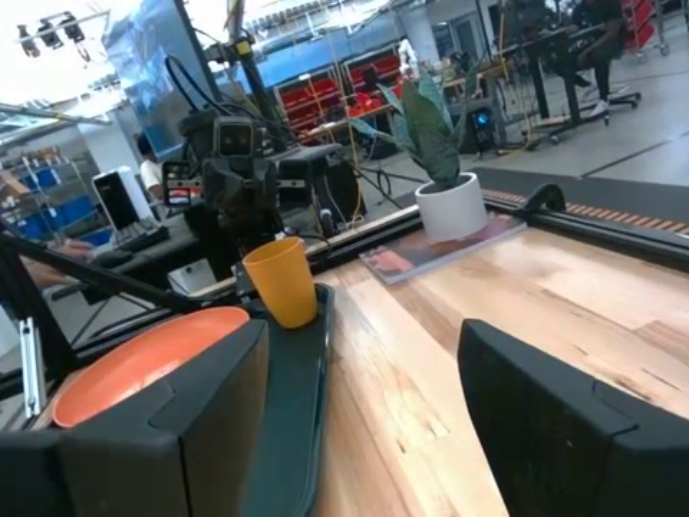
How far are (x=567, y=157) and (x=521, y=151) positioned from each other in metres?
0.701

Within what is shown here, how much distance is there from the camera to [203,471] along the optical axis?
0.067m

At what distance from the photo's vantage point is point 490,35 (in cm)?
455.7

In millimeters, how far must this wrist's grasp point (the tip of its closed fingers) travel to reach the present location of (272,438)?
334

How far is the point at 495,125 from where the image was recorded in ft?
14.975

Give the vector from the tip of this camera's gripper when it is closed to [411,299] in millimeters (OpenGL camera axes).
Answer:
(76, -31, -469)

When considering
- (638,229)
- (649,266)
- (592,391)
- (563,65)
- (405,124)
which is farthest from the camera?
(563,65)

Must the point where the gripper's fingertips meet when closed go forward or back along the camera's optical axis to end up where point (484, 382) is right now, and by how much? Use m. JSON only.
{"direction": "back", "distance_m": 0.019}

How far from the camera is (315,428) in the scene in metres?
0.383

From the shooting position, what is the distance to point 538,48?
440.5 centimetres

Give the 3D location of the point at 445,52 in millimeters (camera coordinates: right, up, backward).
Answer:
(988, 2021, -4634)

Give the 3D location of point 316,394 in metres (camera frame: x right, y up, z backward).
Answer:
(-0.027, -0.127, -0.435)

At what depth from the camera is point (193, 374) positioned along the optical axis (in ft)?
0.250

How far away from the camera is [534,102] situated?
4613 mm

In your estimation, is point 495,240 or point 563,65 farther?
point 563,65

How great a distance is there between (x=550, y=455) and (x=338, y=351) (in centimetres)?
45.8

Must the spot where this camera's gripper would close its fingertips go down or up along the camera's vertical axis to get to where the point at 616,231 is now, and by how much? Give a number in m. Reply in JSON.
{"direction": "up", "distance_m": 0.049}

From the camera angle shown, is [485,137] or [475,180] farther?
[485,137]

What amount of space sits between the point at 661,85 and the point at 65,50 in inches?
218.44

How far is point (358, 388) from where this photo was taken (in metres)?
0.443

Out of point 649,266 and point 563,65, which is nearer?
point 649,266

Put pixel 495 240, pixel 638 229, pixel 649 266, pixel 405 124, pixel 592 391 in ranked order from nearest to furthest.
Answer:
pixel 592 391 < pixel 649 266 < pixel 638 229 < pixel 495 240 < pixel 405 124

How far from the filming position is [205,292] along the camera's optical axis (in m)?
0.876

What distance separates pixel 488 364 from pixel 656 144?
4.115 meters

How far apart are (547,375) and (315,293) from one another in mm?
550

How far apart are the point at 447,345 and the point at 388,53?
4.467m

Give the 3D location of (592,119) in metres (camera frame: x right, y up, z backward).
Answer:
(2.344, 1.313, -4.525)
